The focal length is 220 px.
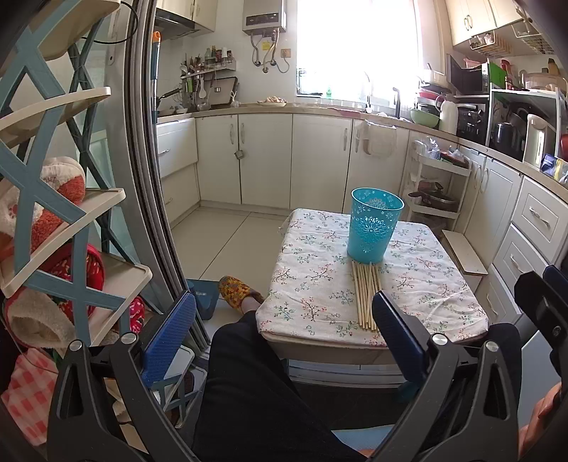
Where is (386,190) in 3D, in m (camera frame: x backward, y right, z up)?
(-1.318, 0.691, 0.269)

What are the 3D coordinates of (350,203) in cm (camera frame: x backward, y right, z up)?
(-143.8, 46.2, 19.0)

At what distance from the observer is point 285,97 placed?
1642mm

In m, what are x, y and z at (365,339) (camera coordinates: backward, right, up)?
(-0.327, 0.145, -0.189)

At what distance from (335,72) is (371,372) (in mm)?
2057

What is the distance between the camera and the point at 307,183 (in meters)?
1.437

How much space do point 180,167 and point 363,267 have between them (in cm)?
132.9

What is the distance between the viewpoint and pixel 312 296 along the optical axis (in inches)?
16.61

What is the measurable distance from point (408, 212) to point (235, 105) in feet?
4.893

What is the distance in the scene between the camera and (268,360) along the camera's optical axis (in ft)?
1.092

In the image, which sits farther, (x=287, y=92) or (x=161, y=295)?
(x=287, y=92)

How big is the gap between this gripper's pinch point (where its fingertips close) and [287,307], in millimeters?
286

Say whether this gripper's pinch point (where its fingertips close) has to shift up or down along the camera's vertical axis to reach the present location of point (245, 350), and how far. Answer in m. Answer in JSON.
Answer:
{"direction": "down", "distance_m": 0.170}

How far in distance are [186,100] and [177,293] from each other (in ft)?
6.076

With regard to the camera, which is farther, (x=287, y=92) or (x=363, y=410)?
(x=287, y=92)

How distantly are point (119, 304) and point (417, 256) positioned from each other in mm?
707

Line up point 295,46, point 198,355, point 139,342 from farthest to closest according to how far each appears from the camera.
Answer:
point 295,46 → point 198,355 → point 139,342

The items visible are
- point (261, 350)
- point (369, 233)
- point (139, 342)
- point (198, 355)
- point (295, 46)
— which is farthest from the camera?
point (295, 46)

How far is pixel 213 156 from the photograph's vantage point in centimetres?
148.1

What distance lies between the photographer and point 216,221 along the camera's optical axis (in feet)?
5.085

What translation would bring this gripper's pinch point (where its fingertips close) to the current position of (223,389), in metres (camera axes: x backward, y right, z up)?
(-0.120, -0.087, -0.198)

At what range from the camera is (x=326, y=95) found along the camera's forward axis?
1.592 meters

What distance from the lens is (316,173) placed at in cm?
138.8

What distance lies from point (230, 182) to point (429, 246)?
1368mm

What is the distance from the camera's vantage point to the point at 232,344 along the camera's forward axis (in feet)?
1.114

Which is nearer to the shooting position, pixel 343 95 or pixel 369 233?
pixel 369 233

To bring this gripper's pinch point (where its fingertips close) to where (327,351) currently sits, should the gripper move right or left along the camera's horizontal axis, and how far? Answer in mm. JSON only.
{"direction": "right", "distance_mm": 80}
